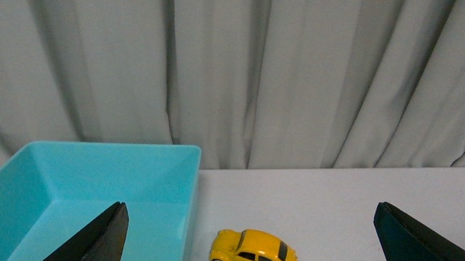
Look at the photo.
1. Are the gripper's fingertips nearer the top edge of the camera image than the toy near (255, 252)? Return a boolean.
true
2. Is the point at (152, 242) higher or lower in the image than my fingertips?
lower
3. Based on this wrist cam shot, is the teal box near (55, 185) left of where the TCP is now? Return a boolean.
true
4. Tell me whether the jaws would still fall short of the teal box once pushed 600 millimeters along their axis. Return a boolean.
false
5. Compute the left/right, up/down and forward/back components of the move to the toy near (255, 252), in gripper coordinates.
33 millimeters to the right; 215 millimeters down; 159 millimeters forward
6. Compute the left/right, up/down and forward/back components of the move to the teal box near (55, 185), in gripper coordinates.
255 millimeters to the left; 221 millimeters down; 288 millimeters forward
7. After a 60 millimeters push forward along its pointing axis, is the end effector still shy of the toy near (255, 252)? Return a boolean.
true
